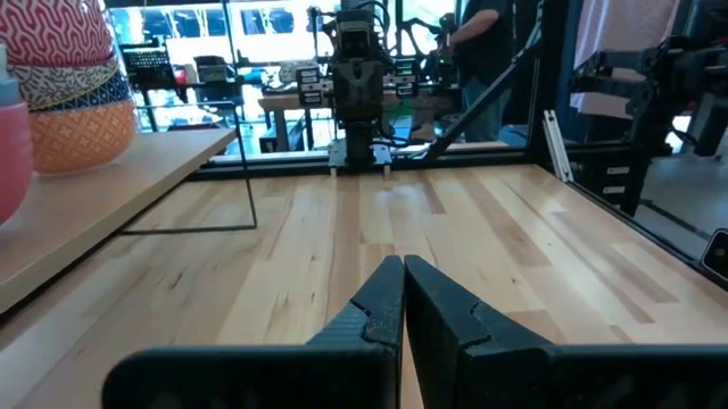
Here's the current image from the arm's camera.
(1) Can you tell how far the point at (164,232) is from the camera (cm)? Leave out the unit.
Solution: 53.4
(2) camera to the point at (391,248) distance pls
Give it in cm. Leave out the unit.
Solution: 47.4
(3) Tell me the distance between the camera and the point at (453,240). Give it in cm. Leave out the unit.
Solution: 48.7
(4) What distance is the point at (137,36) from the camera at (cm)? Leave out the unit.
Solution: 362.8
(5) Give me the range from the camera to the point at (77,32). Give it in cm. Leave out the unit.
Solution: 27.7
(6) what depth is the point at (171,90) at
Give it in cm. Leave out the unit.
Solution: 364.8
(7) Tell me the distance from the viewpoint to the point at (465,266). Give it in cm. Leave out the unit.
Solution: 42.9
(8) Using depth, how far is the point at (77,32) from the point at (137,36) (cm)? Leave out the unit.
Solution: 424.3
